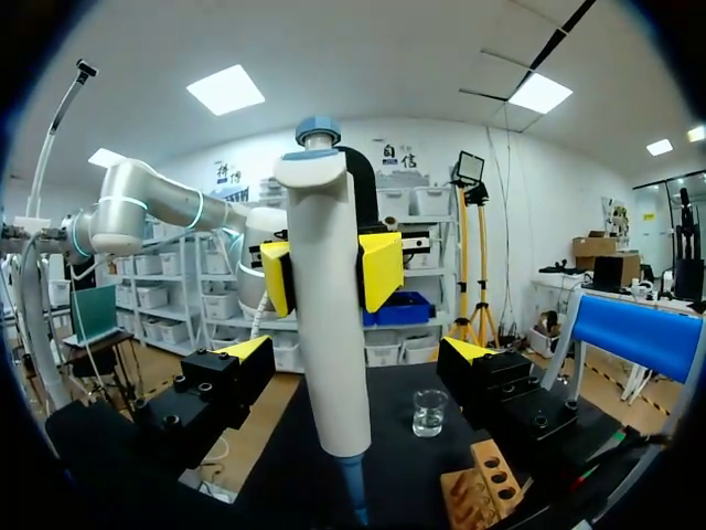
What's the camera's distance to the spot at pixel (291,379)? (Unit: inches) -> ~72.1 in.
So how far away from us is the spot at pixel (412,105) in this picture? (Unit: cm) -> ~202.8 cm.
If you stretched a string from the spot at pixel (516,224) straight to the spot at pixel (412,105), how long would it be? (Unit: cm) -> ~178.1 cm.
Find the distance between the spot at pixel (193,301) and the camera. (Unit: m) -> ~2.287 m.
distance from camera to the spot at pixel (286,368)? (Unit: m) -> ~1.796 m.
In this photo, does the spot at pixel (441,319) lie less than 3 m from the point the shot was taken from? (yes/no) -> Yes.
